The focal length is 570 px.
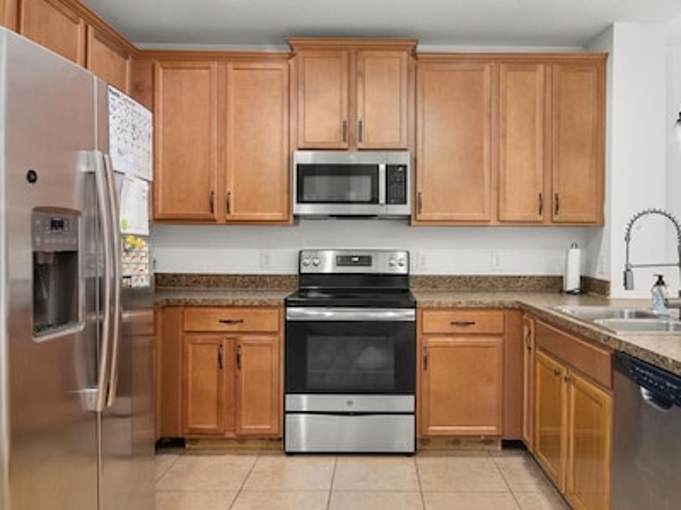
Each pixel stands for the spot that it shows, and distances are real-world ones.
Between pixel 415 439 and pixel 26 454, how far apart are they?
87.3 inches

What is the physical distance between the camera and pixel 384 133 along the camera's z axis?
3.49 meters

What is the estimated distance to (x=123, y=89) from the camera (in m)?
3.51

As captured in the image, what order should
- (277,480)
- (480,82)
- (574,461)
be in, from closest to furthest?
(574,461) < (277,480) < (480,82)

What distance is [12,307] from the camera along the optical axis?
4.81ft

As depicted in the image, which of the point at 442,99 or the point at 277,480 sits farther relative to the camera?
the point at 442,99

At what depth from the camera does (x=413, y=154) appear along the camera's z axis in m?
3.54

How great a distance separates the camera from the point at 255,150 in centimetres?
358

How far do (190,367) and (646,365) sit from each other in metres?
2.50

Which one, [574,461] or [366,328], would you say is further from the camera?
[366,328]

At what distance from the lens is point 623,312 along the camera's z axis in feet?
9.20

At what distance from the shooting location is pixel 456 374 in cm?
329

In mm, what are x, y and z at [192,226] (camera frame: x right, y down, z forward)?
(-997, -195, 3917)

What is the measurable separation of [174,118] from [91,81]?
178cm

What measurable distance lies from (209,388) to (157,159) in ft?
4.72

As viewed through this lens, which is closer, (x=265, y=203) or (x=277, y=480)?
(x=277, y=480)

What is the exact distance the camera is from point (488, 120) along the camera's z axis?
350 cm

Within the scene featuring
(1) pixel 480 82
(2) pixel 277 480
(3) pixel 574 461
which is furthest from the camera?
(1) pixel 480 82

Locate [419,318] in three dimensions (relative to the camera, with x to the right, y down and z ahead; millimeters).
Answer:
(462, 369, 3283)

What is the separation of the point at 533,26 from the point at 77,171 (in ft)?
9.16

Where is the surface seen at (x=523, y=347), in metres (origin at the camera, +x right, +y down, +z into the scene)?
(1.07, 0.54, 3.24)

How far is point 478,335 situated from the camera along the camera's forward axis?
10.8 feet

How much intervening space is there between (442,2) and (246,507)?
277 centimetres
